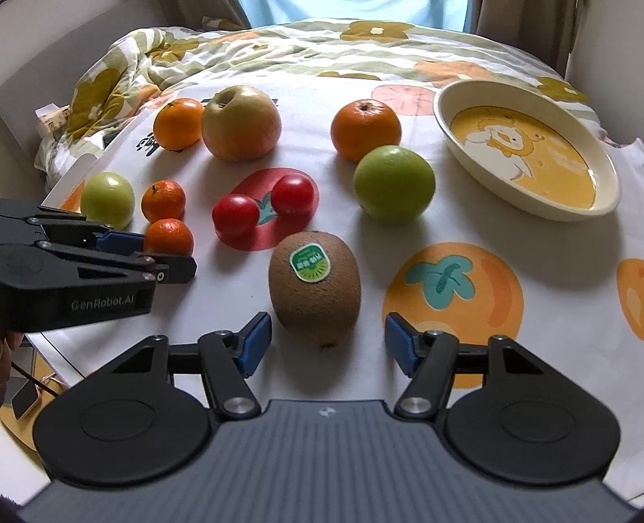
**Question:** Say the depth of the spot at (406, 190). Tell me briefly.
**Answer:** The estimated depth of the spot at (406, 190) from the camera is 0.177 m.

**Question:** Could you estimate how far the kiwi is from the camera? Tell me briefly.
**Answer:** Relative to the camera, the kiwi sits at a depth of 0.145 m.

